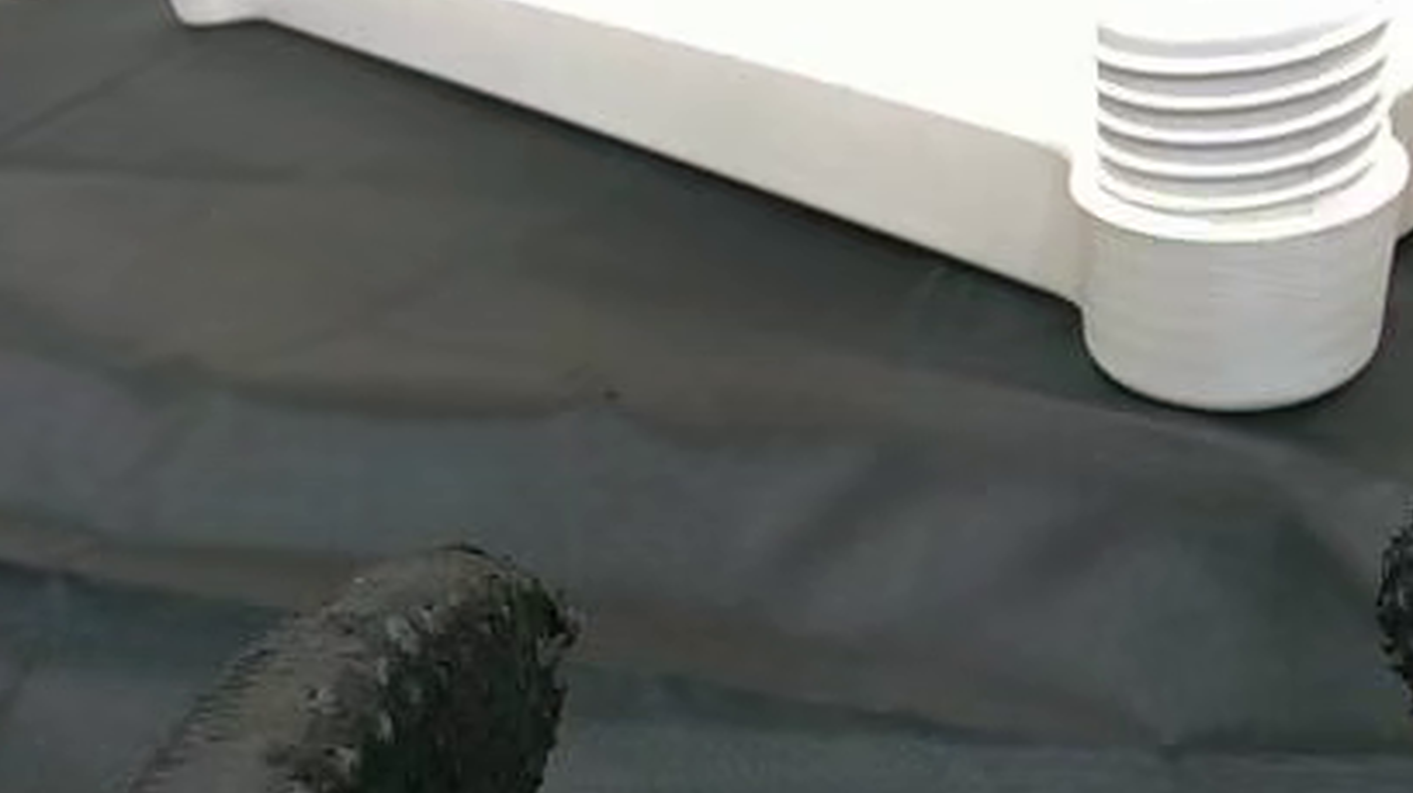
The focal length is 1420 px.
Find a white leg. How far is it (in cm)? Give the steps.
Location: (1241, 171)
Opposite edges: (1099, 22), (1383, 22)
Apparent size = 1383 − 1099 = 284 px
Physical size ≈ 4.2 cm
Distance from the camera = focal length × physical size / apparent size = 1420 × 4.2 / 284 = 21.0 cm
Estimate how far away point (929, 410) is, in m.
0.242
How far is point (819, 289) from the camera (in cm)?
28.8
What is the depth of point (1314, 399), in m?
0.233
